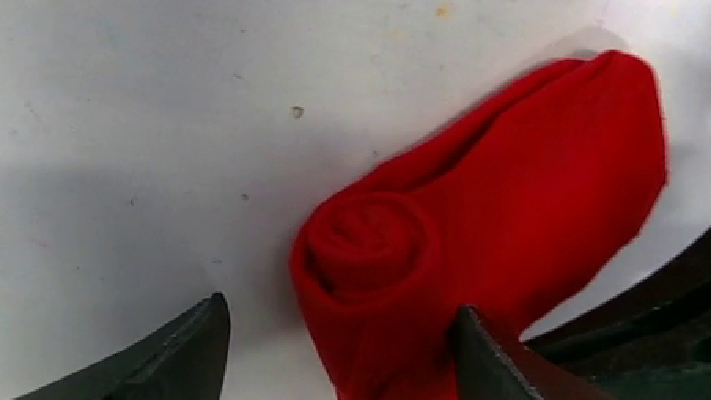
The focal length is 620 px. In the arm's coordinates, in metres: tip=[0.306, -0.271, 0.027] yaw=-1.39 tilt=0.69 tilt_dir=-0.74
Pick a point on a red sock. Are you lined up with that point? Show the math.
Red sock: pixel (501, 214)
Spot straight below the gripper: (339, 314)
Gap right in the image ≈ 0.051 m
Gap up in the image ≈ 0.014 m
Image right, in the arm's axes = (cos(yaw), sin(yaw)) = (cos(-1.39), sin(-1.39)) = (0.180, -0.984)
Image up, in the arm's axes = (-sin(yaw), cos(yaw)) = (0.984, 0.180)
Move = gap right × image right + gap up × image up = 0.051 × (0.180, -0.984) + 0.014 × (0.984, 0.180) = (0.023, -0.048) m
Target = tip + move = (0.306, -0.271) + (0.023, -0.048) = (0.329, -0.319) m
Distance to move = √(0.023² + (-0.048)²) = 0.053 m
Lined up (within 0.02 m)? 0.053 ≥ 0.02, so no
